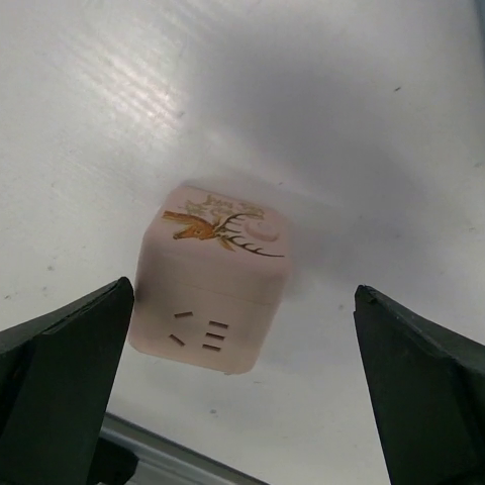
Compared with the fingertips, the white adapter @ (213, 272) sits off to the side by 1.1cm to the left.
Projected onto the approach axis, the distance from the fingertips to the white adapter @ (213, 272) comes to 0.7cm.
